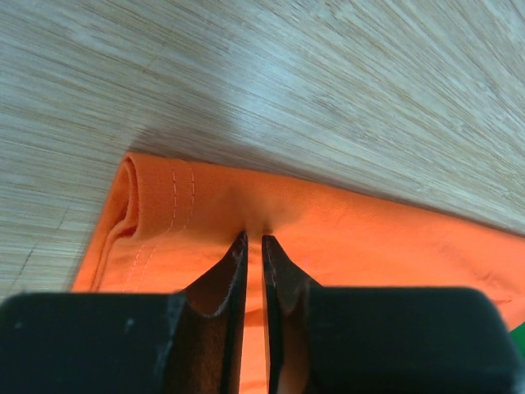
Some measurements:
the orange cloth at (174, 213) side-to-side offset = Left by 2.9 cm
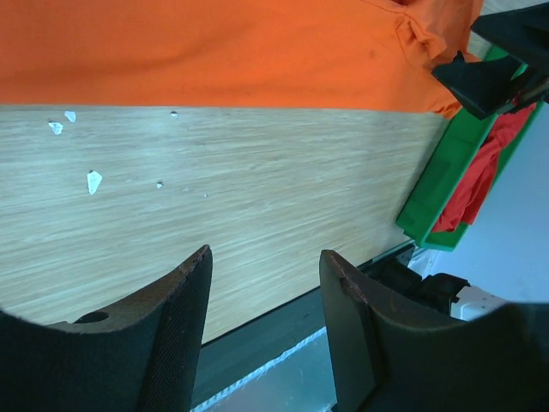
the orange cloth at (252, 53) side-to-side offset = Left by 1.2 cm
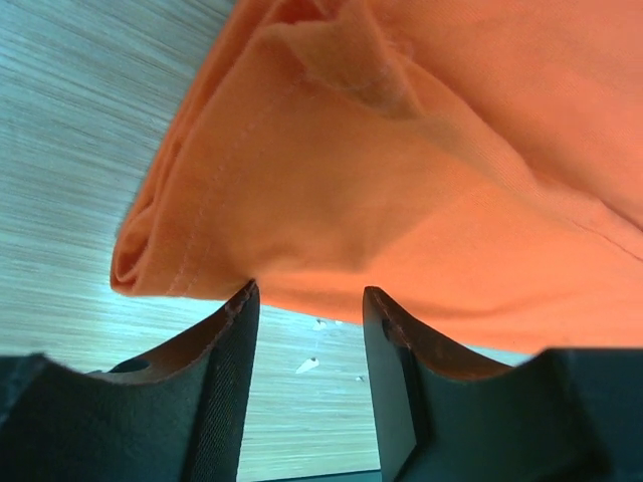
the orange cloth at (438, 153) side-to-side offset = Right by 4.1 cm
